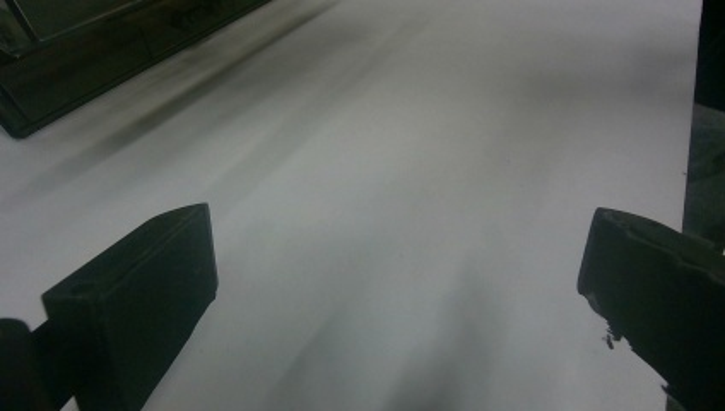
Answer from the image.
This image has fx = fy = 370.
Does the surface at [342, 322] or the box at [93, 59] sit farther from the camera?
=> The box at [93, 59]
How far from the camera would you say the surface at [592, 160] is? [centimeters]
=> 20.0cm
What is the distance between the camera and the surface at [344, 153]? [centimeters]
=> 18.7cm
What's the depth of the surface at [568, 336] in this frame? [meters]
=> 0.138m
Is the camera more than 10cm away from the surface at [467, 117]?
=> Yes
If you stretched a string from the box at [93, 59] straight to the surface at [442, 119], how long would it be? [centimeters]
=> 18.6cm
